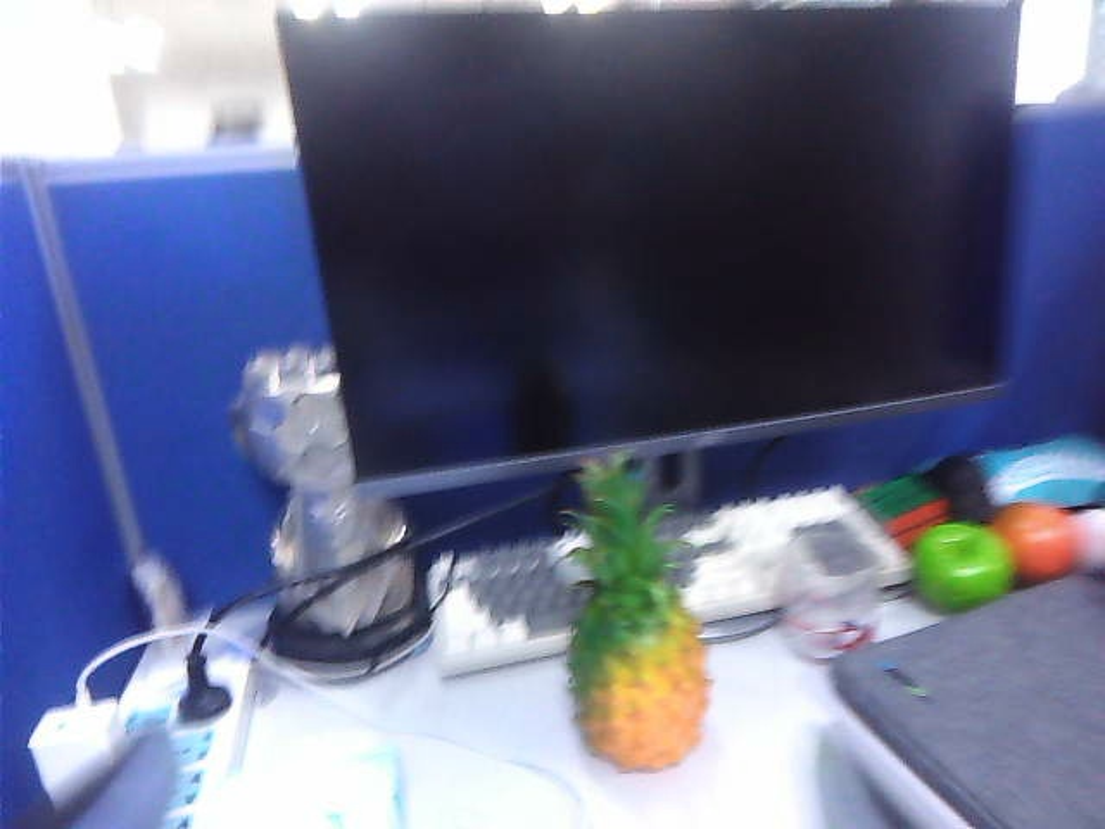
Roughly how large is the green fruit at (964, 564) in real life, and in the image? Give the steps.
Physical span ~ 7.5 cm
Edges: (964, 524), (964, 608)
Apparent span = 608 - 524 = 84 px
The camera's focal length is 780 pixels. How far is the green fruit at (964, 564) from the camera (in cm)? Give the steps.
Depth = focal length * physical span / apparent span = 780 * 7.5 / 84 = 69.6 cm
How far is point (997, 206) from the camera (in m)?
0.69
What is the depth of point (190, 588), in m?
0.79
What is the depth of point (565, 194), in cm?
59.3
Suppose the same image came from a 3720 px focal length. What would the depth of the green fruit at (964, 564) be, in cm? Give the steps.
Depth = focal length * physical span / apparent span = 3720 * 7.5 / 84 = 332.1 cm
